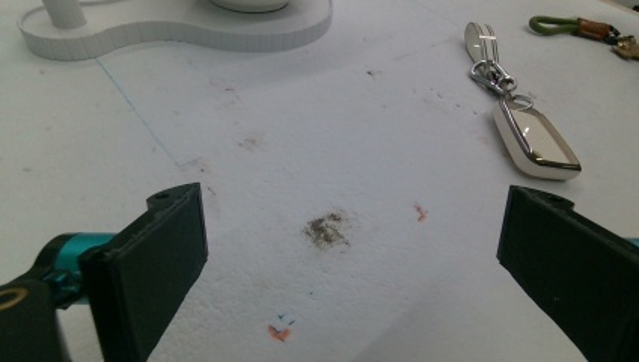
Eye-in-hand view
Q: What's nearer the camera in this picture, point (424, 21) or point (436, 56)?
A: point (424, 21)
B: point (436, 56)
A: B
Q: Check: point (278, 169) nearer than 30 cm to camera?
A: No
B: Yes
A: B
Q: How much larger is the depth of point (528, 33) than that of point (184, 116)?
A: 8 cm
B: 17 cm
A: B
